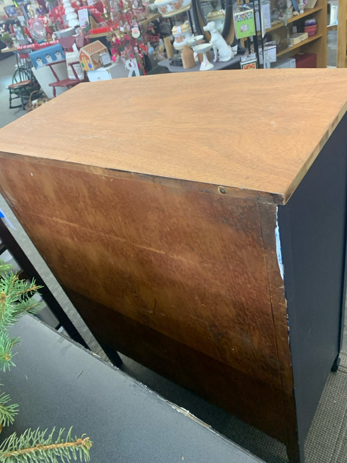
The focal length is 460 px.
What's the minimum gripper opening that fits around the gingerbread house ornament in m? 0.24
